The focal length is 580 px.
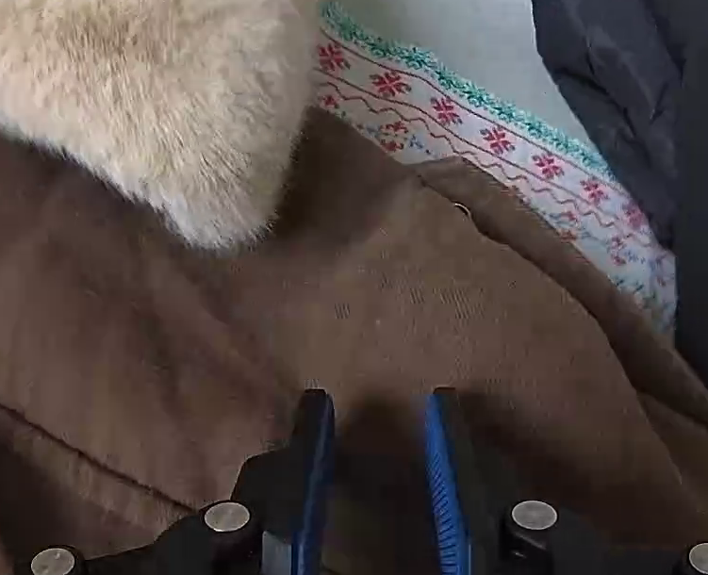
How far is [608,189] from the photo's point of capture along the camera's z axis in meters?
0.265

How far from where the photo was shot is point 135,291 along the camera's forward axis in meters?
0.132

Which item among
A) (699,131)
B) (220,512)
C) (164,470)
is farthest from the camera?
(699,131)

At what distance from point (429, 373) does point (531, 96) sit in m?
0.203

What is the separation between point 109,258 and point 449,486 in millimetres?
96

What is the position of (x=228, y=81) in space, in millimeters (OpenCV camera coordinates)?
(-31, -50, 133)

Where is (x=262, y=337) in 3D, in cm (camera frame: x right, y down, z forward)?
(-2.1, 1.2, 13.4)

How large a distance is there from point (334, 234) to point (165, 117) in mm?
51

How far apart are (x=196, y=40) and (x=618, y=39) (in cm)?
20.9

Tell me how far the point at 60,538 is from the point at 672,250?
0.267 m

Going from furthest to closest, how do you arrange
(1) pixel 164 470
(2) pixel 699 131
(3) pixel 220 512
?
1. (2) pixel 699 131
2. (1) pixel 164 470
3. (3) pixel 220 512

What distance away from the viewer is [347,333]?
0.440ft

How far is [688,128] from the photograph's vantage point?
0.227 meters

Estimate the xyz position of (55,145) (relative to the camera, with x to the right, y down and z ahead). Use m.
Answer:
(-0.072, -0.033, 0.124)

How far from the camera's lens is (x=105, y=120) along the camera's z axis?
0.123 meters

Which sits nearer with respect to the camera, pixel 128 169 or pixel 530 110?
pixel 128 169

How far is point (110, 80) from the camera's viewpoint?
124 millimetres

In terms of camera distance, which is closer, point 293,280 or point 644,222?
point 293,280

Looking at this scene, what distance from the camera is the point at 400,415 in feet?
0.414

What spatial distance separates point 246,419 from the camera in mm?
122

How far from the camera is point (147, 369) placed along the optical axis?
0.122m

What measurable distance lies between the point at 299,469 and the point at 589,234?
197 millimetres

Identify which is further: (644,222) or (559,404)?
(644,222)
